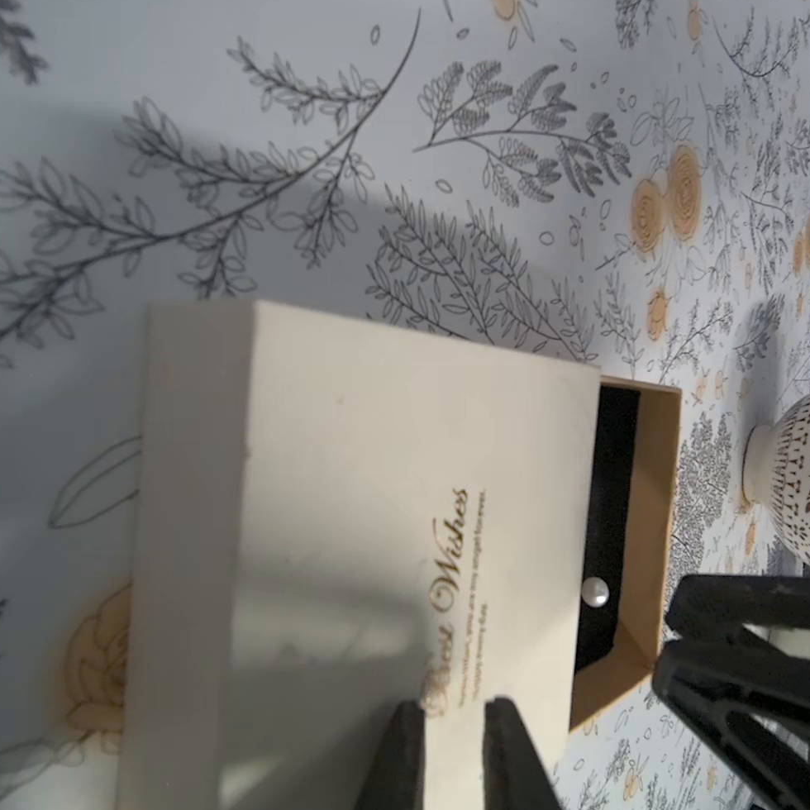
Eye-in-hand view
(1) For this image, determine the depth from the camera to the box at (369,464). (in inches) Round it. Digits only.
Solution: 3
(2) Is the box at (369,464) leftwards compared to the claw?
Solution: yep
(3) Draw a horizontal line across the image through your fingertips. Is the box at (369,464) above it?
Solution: yep
